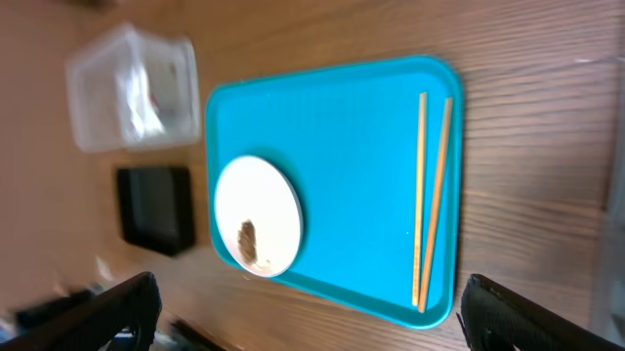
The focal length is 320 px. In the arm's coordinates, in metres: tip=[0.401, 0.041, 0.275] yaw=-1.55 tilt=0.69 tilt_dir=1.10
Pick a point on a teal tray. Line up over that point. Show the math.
Teal tray: at (326, 121)
Where the gripper would land: (475, 182)
Offset right in the picture ≈ -0.185 m
Offset up in the picture ≈ 0.065 m
Picture right, in the arm's axes = (cos(yaw), sin(yaw)) = (cos(-1.55), sin(-1.55)) = (0.021, -1.000)
Picture up, in the arm's axes = (-sin(yaw), cos(yaw)) = (1.000, 0.021)
Move = offset right × picture right + offset up × picture up = -0.185 × (0.021, -1.000) + 0.065 × (1.000, 0.021) = (0.061, 0.186) m
Goal = tip + move = (0.401, 0.041) + (0.061, 0.186) = (0.462, 0.227) m
Distance to move = √(0.061² + 0.186²) = 0.196 m
Lined up before the move (within 0.02 m)? 0.196 ≥ 0.02, so no
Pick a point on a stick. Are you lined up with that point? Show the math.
Stick: at (447, 100)
Where the gripper would land: (475, 182)
Offset right in the picture ≈ -0.030 m
Offset up in the picture ≈ 0.083 m
Picture right, in the arm's axes = (cos(yaw), sin(yaw)) = (cos(-1.55), sin(-1.55)) = (0.021, -1.000)
Picture up, in the arm's axes = (-sin(yaw), cos(yaw)) = (1.000, 0.021)
Move = offset right × picture right + offset up × picture up = -0.030 × (0.021, -1.000) + 0.083 × (1.000, 0.021) = (0.082, 0.032) m
Goal = tip + move = (0.401, 0.041) + (0.082, 0.032) = (0.483, 0.073) m
Distance to move = √(0.082² + 0.032²) = 0.088 m
Lined up (within 0.02 m)? 0.088 ≥ 0.02, so no
